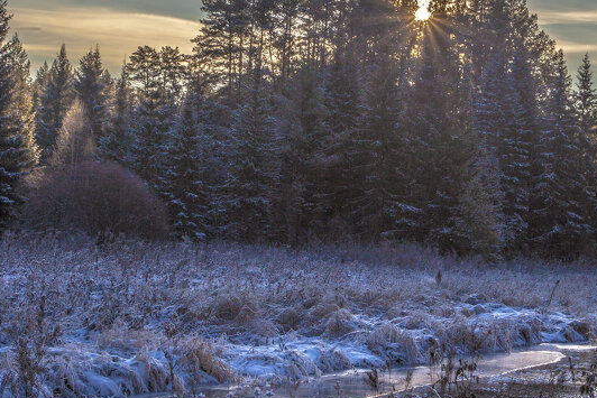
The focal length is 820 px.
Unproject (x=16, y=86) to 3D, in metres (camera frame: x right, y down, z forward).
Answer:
(-11.07, -4.55, 34.16)

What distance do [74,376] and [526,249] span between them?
2800 centimetres

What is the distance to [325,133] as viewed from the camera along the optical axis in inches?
1358

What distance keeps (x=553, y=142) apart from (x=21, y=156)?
22615 mm

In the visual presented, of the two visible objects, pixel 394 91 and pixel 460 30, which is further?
pixel 460 30

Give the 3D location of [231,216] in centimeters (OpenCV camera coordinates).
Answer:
(-267, 69, 3485)

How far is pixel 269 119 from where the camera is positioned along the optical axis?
34700 millimetres

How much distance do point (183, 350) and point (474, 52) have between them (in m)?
40.3

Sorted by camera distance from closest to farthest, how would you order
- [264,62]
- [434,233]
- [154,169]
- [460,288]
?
[460,288]
[434,233]
[154,169]
[264,62]

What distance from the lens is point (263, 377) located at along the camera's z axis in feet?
41.8

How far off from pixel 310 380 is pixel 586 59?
30401 mm

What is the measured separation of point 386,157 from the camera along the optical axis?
33.6 metres

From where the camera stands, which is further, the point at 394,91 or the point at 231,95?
the point at 231,95

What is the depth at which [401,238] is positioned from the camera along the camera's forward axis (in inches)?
1292

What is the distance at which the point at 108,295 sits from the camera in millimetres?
15769

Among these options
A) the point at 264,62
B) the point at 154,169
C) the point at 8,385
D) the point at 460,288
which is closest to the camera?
the point at 8,385

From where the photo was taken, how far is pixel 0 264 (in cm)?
1814

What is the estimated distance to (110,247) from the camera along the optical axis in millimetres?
22211

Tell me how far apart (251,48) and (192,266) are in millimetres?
30276

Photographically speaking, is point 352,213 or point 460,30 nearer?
point 352,213

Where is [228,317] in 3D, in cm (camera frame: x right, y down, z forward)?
(-125, 219, 1586)

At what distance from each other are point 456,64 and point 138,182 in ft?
74.2

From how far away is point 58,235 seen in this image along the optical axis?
2503 centimetres
